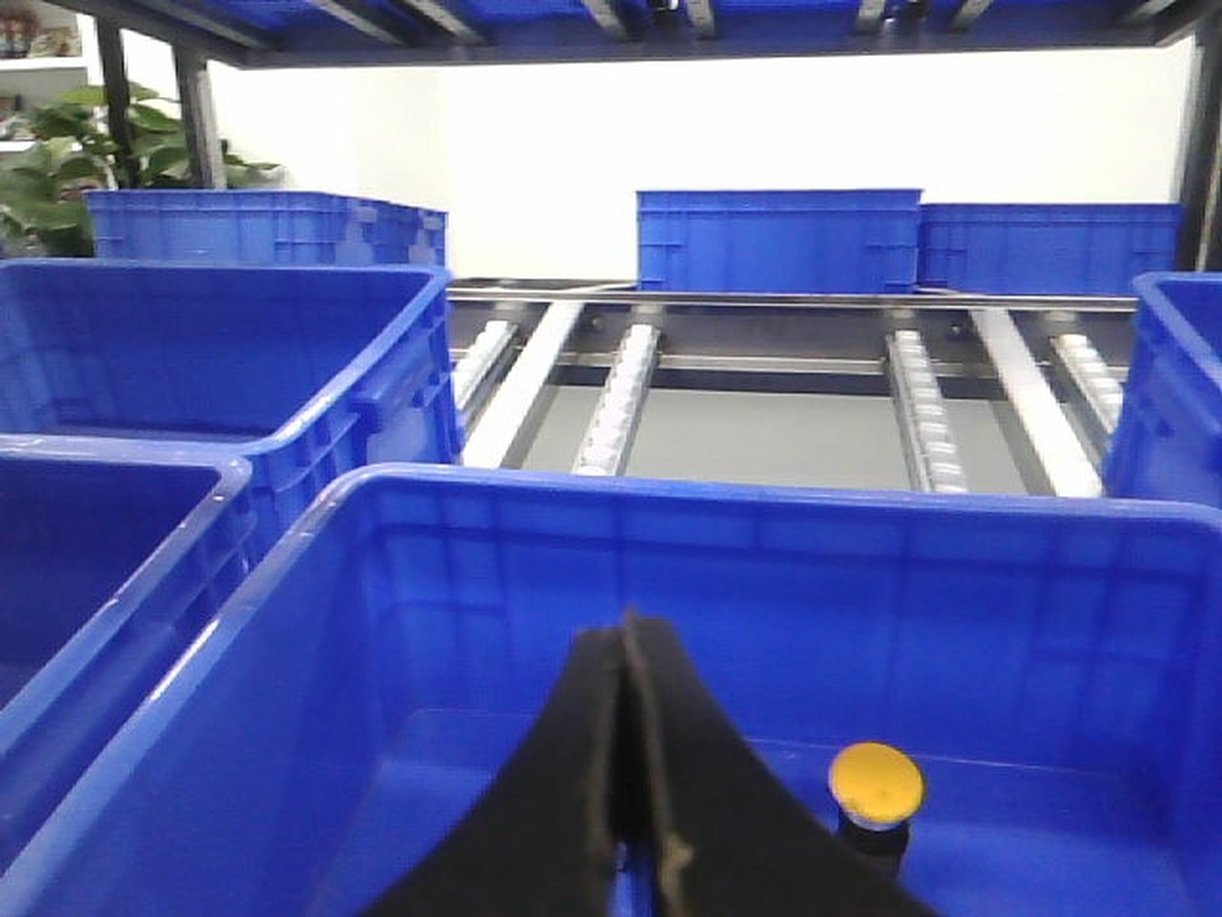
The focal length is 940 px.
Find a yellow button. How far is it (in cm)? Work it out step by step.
Pixel: (875, 782)
Endpoints: (865, 820), (888, 745)
Apparent size = √((888 - 865)² + (820 - 745)²) = 78 px
True size ≈ 3.5 cm
Distance = focal length × true size / apparent size = 940 × 3.5 / 78 = 42.2 cm
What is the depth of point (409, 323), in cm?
68.3
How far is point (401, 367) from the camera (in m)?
0.669
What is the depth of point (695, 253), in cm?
149.6
